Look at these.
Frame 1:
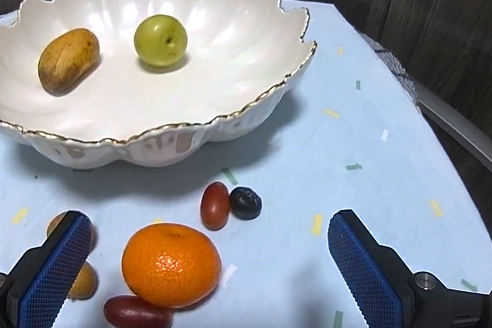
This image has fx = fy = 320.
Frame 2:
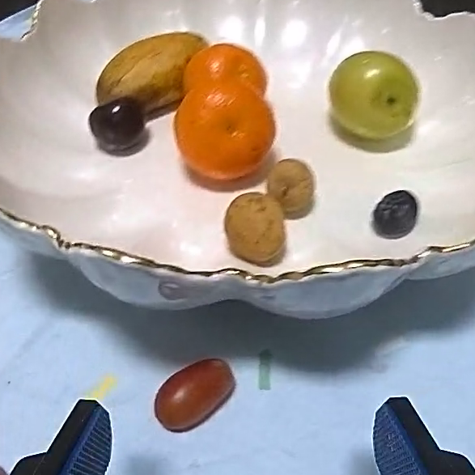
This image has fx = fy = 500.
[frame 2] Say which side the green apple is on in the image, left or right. Right
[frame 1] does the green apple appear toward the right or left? Left
